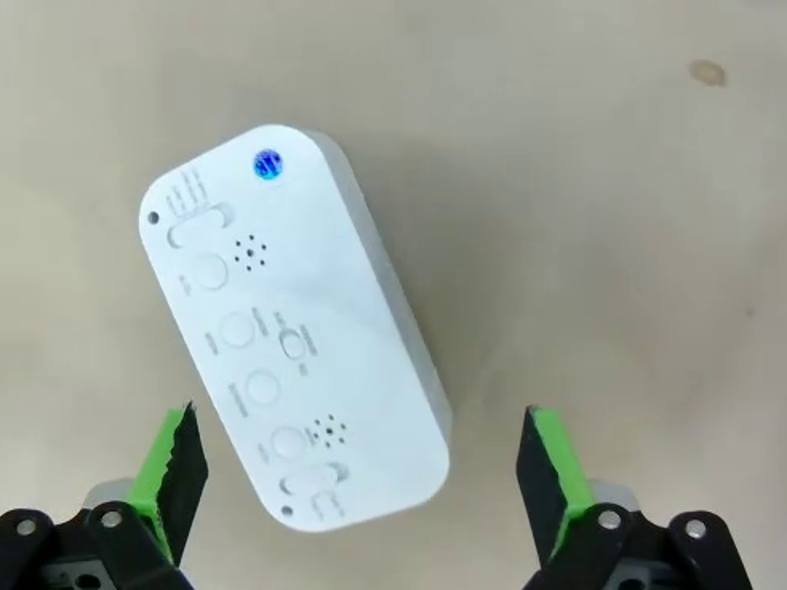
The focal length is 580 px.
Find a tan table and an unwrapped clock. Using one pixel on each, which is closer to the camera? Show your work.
Tan table: pixel (584, 178), depth ≈ 20.3 cm
Unwrapped clock: pixel (293, 328), depth ≈ 18.0 cm
Depths: 18.0 < 20.3
Closer: unwrapped clock
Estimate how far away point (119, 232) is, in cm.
24.0
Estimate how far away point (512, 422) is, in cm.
21.8
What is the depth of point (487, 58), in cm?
20.5
